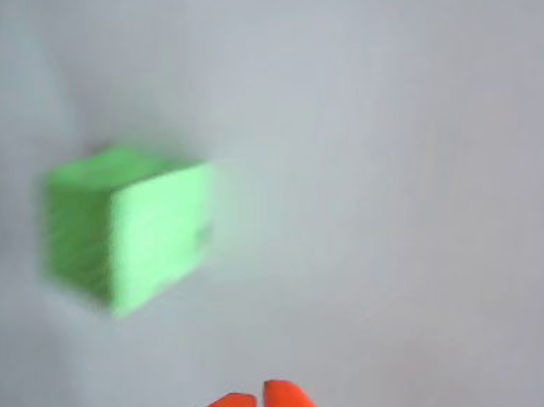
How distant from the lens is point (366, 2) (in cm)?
11.6

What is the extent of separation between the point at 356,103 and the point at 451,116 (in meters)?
0.022

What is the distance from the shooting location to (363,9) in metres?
0.117

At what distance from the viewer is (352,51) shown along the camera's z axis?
0.121 m

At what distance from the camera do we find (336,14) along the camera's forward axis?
4.72 inches

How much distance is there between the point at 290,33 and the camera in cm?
12.6

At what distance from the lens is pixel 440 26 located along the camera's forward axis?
0.365ft

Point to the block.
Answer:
(125, 228)

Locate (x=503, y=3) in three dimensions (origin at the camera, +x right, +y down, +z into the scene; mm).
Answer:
(47, -41, 105)

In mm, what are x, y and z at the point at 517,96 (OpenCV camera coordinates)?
(52, -23, 109)

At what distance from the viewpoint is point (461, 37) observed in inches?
4.35

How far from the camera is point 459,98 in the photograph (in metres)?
0.114
